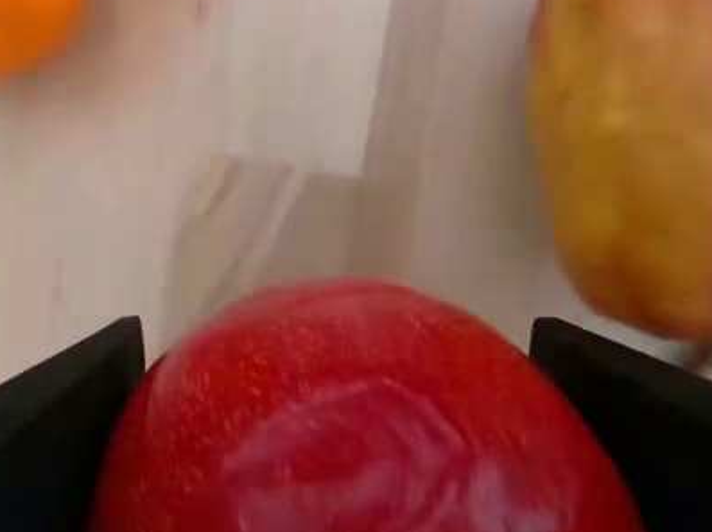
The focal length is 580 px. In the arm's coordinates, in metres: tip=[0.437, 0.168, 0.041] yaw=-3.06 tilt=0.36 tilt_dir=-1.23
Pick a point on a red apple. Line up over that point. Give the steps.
Red apple: pixel (370, 425)
Spot straight below the gripper: (347, 339)
Gap right in the picture ≈ 0.003 m
Gap up in the picture ≈ -0.002 m
Picture right, in the arm's axes = (cos(yaw), sin(yaw)) = (cos(-3.06), sin(-3.06)) = (-0.997, -0.082)
Picture up, in the arm's axes = (-sin(yaw), cos(yaw)) = (0.082, -0.997)
Move = gap right × picture right + gap up × picture up = 0.003 × (-0.997, -0.082) + (-0.002) × (0.082, -0.997) = (-0.003, 0.002) m
Goal = tip + move = (0.437, 0.168) + (-0.003, 0.002) = (0.434, 0.170) m
Distance to move = √((-0.003)² + 0.002²) = 0.004 m
Lined up before the move (within 0.02 m)? 0.004 < 0.02, so yes
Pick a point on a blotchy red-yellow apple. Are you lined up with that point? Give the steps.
Blotchy red-yellow apple: pixel (702, 119)
Spot straight below the gripper: (347, 339)
Gap right in the picture ≈ 0.051 m
Gap up in the picture ≈ 0.036 m
Picture right, in the arm's axes = (cos(yaw), sin(yaw)) = (cos(-3.06), sin(-3.06)) = (-0.997, -0.082)
Picture up, in the arm's axes = (-sin(yaw), cos(yaw)) = (0.082, -0.997)
Move = gap right × picture right + gap up × picture up = 0.051 × (-0.997, -0.082) + 0.036 × (0.082, -0.997) = (-0.048, -0.040) m
Goal = tip + move = (0.437, 0.168) + (-0.048, -0.040) = (0.389, 0.128) m
Distance to move = √((-0.048)² + (-0.040)²) = 0.062 m
Lined up (within 0.02 m)? 0.062 ≥ 0.02, so no
